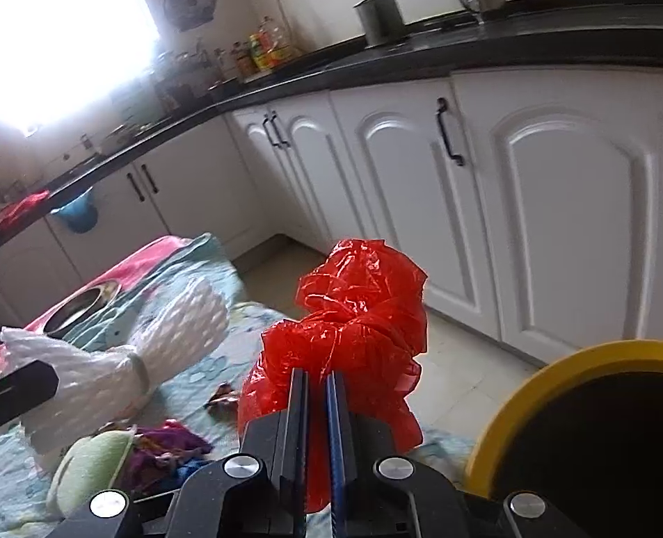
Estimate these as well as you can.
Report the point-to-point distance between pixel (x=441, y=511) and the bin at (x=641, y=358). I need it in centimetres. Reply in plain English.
approx 33.5 centimetres
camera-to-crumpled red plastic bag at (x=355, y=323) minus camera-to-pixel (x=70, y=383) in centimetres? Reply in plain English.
Just about -2.6 centimetres.
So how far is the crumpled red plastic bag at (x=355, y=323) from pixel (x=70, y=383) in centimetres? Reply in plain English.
They're about 13.8 centimetres apart.
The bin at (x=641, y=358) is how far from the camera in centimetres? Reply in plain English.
Roughly 29.0 centimetres.
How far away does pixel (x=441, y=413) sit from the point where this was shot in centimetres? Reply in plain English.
Roughly 95.1 centimetres.
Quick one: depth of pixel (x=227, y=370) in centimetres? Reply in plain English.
Maybe 39.4 centimetres.
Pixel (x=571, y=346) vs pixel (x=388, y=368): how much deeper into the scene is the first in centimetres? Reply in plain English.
Looks like 58.3 centimetres.
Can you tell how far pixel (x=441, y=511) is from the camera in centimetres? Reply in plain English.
About 6.6 centimetres.
